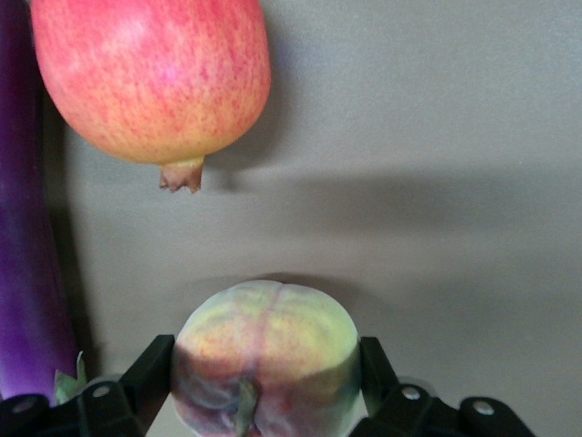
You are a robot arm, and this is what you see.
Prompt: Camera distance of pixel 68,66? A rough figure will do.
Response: 4 in.

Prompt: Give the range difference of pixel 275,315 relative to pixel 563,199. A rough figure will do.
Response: -1 in.

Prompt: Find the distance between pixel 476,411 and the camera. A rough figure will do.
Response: 4 in.

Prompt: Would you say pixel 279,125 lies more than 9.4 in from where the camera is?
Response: No.

